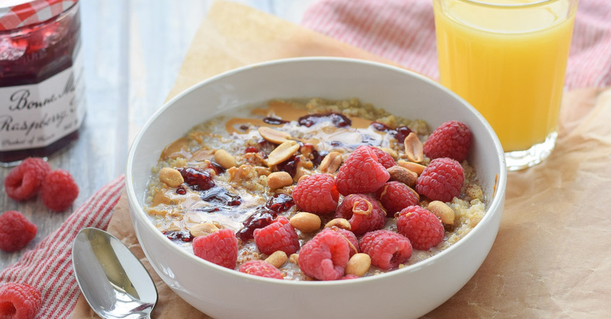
- Estimate how far from the lens the spot at pixel (169, 190) is. Use meters. Digits only.
= 0.474
- Please compute the straight-line distance between the spot at pixel (169, 190) and the fresh red raspberry at (386, 248). Use meters. Digits only.
= 0.111
- Is the fresh red raspberry at (386, 248) more than 0.6 m from where the picture was taken?
= No
- What distance separates the spot at pixel (604, 239) from the camera (meters)? Digits only.
= 0.478
- Tell me the distance from the camera to the spot at pixel (257, 272). Use meters. Digits only.
= 0.409
- Please report the distance between the lens and the spot at pixel (606, 249). Use meters. Digits only.
= 0.471
